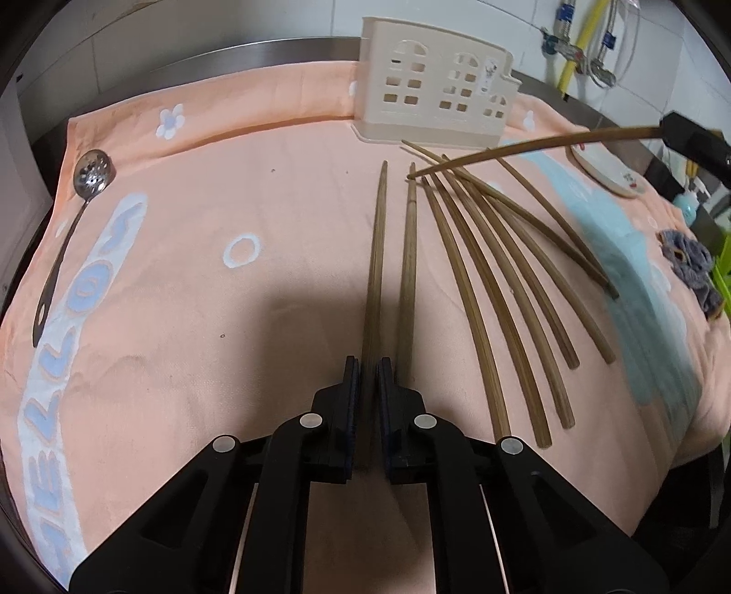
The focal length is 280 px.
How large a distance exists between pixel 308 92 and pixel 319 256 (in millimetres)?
241

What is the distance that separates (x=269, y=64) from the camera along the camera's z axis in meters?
0.236

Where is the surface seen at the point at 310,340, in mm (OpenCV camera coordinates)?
(-28, 22, 133)

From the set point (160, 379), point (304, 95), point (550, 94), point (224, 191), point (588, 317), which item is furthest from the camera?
point (550, 94)

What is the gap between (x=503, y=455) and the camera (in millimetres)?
61

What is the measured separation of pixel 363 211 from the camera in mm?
196

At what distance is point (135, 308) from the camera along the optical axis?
0.130 meters

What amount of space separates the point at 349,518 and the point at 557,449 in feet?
0.355

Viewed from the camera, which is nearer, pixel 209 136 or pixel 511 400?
pixel 511 400

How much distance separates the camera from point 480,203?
8.63 inches

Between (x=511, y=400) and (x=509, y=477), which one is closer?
(x=509, y=477)

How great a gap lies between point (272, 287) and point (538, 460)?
14.5cm

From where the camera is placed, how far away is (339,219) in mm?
188

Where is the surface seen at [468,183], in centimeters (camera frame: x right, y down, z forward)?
(9.3, -10.5, 23.8)

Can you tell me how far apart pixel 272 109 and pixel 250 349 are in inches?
11.15

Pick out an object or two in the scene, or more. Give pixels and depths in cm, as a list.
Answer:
- caddy [439,92]: 23.2 cm

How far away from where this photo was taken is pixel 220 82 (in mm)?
225

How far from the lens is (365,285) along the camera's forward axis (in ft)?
0.512
